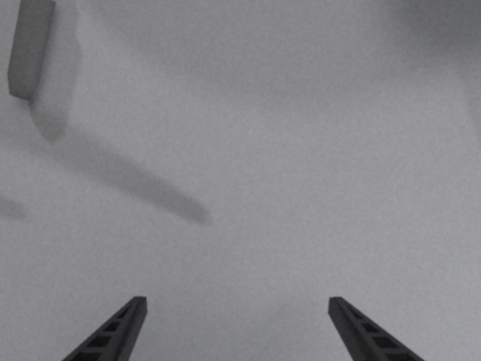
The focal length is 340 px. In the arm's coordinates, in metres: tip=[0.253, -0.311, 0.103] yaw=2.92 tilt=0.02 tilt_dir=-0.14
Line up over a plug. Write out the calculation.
Plug: at (31, 33)
Where the gripper would land: (236, 267)
Error right in the picture ≈ -0.072 m
Error up in the picture ≈ 0.092 m
Picture right, in the arm's axes = (cos(yaw), sin(yaw)) = (cos(2.92), sin(2.92)) = (-0.976, 0.220)
Picture up, in the arm's axes = (-sin(yaw), cos(yaw)) = (-0.220, -0.976)
Move = error right * picture right + error up * picture up = -0.072 * (-0.976, 0.220) + 0.092 * (-0.220, -0.976) = (0.050, -0.106) m
Goal = tip + move = (0.253, -0.311) + (0.050, -0.106) = (0.303, -0.417) m
Length of the move = sqrt(0.050^2 + (-0.106)^2) = 0.117 m
Lined up already (within 0.02 m)? 0.117 >= 0.02, so no
